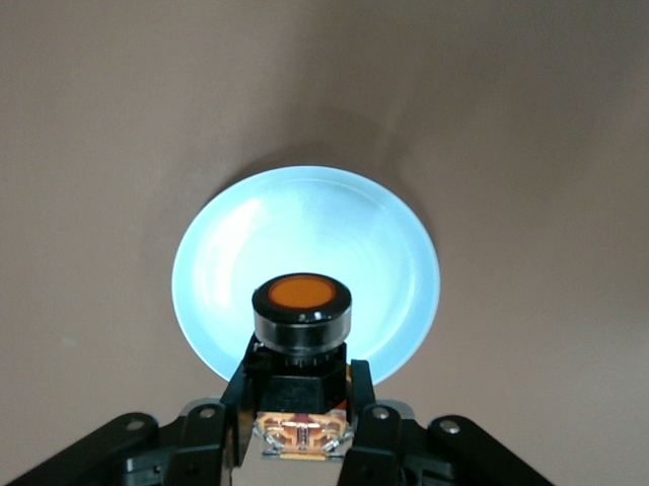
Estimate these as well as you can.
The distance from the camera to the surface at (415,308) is 293 millimetres.
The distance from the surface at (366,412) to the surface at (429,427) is 19 millimetres.
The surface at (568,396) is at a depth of 348 millimetres.
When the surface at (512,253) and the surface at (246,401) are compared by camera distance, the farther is the surface at (512,253).
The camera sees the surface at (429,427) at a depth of 110 millimetres.
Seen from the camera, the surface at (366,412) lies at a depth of 117 millimetres.
